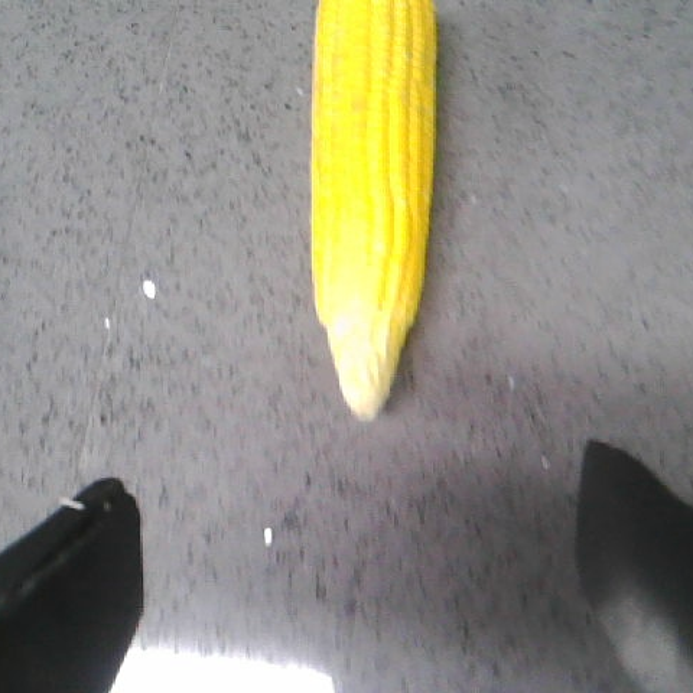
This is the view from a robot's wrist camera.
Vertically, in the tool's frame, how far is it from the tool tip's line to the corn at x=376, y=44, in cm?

up 7.7 cm

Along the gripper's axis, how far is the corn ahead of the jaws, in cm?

19.9 cm

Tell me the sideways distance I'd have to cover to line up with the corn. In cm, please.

right 0.5 cm

